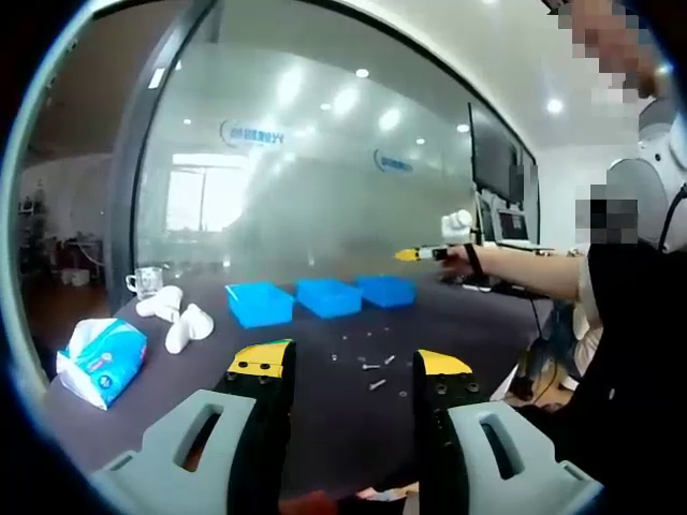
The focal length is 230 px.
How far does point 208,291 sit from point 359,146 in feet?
2.645

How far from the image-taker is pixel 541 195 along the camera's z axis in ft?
8.073

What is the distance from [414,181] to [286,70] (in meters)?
0.815

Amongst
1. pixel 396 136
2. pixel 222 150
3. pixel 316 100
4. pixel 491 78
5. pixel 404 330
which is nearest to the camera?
pixel 404 330

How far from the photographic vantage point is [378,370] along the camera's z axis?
11.40 inches

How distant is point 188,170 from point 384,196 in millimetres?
807

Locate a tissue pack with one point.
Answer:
(102, 358)

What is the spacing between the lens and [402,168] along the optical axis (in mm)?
1039

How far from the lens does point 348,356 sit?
330 millimetres

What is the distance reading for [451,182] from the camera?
4.143 feet

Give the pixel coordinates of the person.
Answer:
[633, 322]

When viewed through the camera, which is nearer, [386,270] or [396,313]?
[396,313]

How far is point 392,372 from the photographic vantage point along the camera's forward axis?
0.929 ft

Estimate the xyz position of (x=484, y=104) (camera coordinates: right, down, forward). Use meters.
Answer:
(1.313, -1.419, 1.588)

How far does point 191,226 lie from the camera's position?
0.609m

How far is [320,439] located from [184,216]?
0.729m

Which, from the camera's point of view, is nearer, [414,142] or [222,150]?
[222,150]

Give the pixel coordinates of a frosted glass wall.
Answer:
(322, 181)

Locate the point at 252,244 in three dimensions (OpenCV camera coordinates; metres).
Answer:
(-0.329, -0.022, 0.726)

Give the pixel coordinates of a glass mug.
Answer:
(146, 281)

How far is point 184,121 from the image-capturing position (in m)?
0.537
